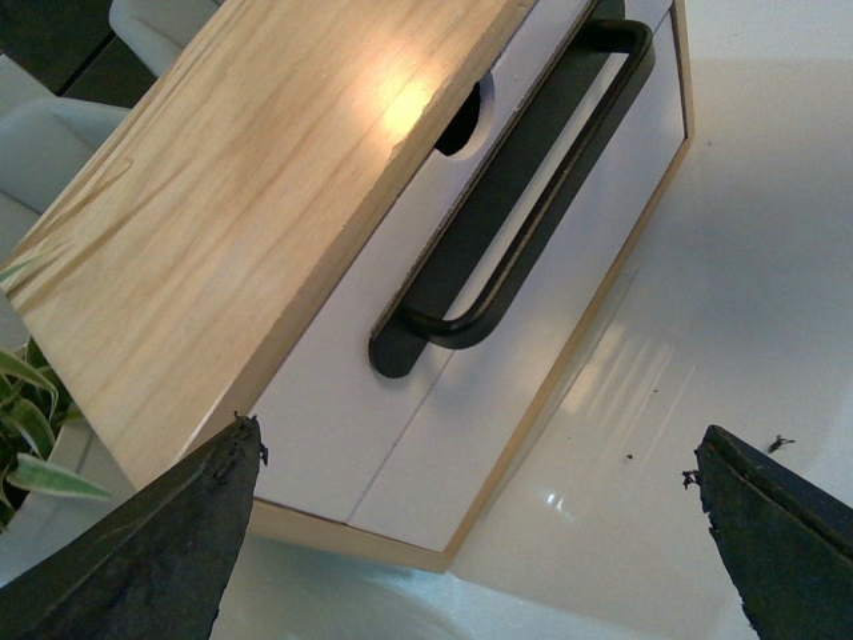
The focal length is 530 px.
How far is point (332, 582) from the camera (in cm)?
35.3
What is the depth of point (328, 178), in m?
0.195
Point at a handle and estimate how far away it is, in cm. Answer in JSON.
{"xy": [413, 323], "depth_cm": 20.2}
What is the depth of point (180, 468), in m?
0.083
